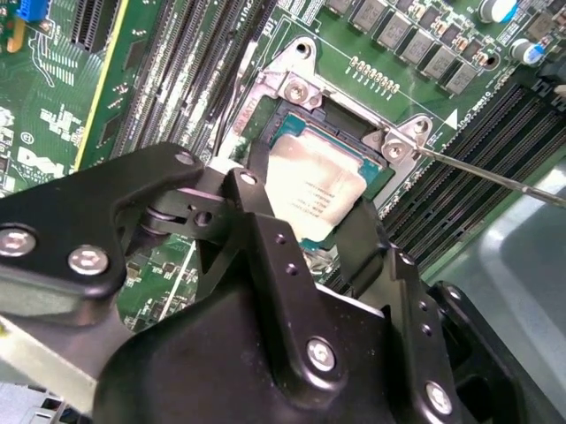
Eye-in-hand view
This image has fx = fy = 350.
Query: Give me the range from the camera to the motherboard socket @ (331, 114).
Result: 139 mm
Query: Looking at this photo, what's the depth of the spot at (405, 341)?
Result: 79 mm
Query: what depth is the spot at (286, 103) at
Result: 136 mm
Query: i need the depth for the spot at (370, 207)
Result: 145 mm
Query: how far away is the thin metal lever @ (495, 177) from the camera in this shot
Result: 108 mm
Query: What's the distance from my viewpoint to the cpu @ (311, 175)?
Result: 144 mm
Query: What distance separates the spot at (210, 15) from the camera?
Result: 120 mm
